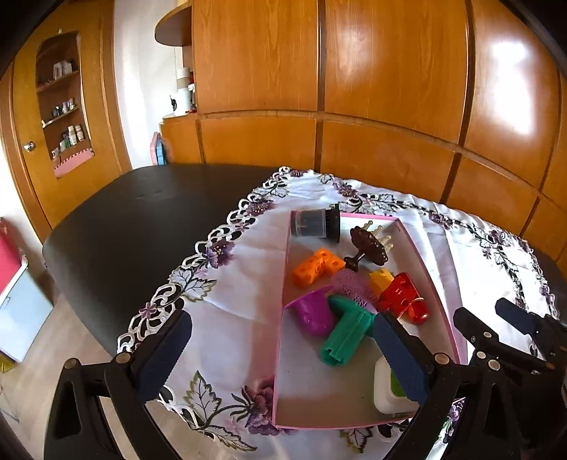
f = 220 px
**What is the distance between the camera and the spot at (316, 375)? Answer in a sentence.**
The spot at (316, 375) has a depth from the camera of 0.183 meters.

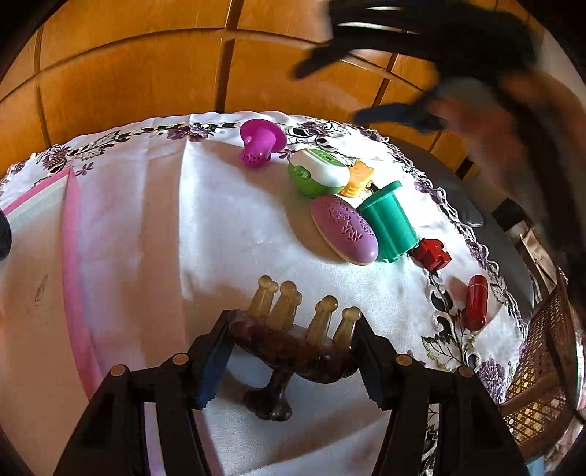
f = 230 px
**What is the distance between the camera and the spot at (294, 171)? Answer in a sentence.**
The spot at (294, 171) has a depth from the camera of 0.195 meters.

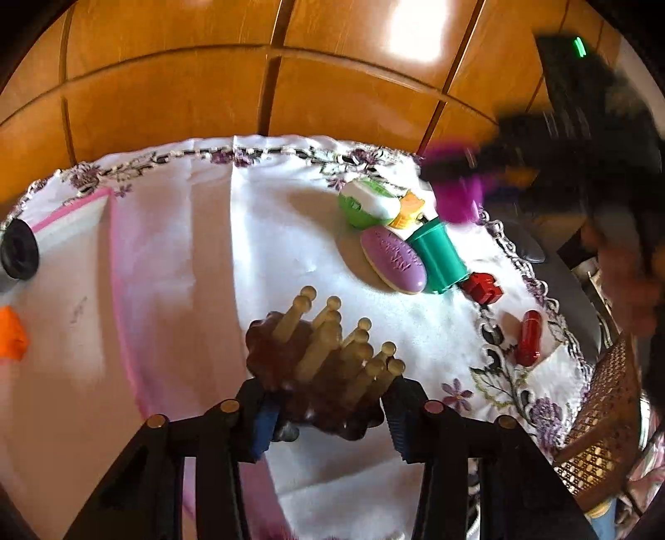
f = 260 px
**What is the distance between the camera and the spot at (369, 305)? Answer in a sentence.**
The spot at (369, 305) has a depth from the camera of 0.191 meters.

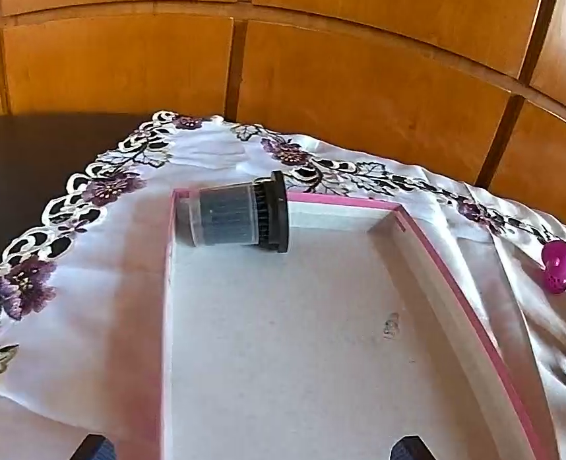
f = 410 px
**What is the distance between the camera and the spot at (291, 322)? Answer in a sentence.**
The spot at (291, 322) has a depth from the camera of 0.242 meters.

